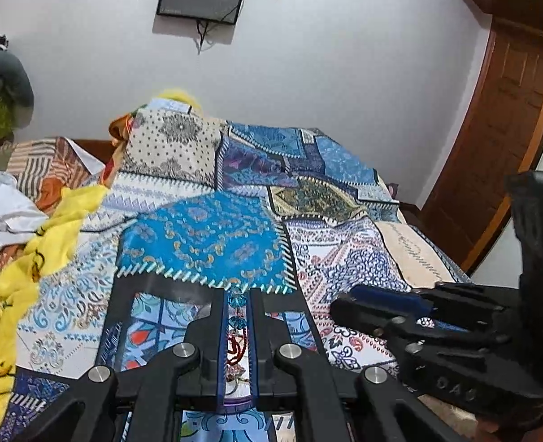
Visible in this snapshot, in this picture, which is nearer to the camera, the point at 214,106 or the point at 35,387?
the point at 35,387

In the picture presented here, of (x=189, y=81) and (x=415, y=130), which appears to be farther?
(x=415, y=130)

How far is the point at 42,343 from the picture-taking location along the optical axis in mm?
196

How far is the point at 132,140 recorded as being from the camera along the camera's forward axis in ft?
1.85

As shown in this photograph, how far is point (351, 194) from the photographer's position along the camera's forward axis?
75.0cm

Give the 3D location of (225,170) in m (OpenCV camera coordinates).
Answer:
(-0.111, -0.125, 0.665)

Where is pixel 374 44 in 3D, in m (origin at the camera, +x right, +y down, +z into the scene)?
(0.672, -1.084, 1.371)

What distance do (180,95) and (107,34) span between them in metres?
0.55

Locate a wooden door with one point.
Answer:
(506,118)

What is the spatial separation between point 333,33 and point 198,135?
1217mm

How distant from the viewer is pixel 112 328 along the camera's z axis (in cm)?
21.8

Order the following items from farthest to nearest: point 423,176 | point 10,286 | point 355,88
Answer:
1. point 423,176
2. point 355,88
3. point 10,286

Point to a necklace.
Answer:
(236, 343)

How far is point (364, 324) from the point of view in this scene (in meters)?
0.14

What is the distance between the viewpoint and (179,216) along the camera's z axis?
360mm

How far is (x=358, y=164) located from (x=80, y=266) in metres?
0.84

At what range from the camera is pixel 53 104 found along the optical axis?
42.50 inches

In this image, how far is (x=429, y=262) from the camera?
44.4 centimetres

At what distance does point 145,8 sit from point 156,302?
1.45 m
